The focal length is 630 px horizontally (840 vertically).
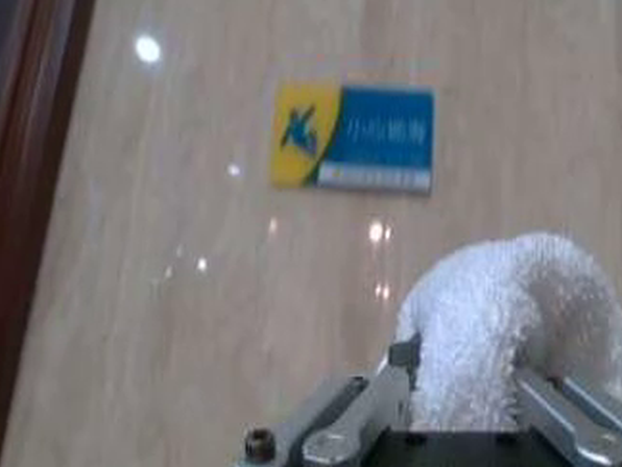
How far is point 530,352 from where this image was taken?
16.5 cm

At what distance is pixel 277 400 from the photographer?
1.344 feet

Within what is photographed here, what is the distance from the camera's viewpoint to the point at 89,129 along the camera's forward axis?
1.604 feet

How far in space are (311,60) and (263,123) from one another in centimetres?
5.0

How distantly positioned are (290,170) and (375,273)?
0.083 metres

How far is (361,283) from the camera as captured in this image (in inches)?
16.31

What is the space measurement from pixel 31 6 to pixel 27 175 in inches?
4.28

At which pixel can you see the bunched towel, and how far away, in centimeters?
(517,331), 16.3 centimeters

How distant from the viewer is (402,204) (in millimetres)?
420

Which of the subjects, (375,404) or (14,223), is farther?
(14,223)

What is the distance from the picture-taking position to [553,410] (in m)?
0.140

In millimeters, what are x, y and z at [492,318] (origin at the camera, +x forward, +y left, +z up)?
(165, -49, -17)

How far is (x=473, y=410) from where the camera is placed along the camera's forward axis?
158mm

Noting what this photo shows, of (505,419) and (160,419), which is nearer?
(505,419)

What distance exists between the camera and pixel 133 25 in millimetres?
503

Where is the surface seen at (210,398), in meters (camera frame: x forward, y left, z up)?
(0.419, 0.060, -0.077)

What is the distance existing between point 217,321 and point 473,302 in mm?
282
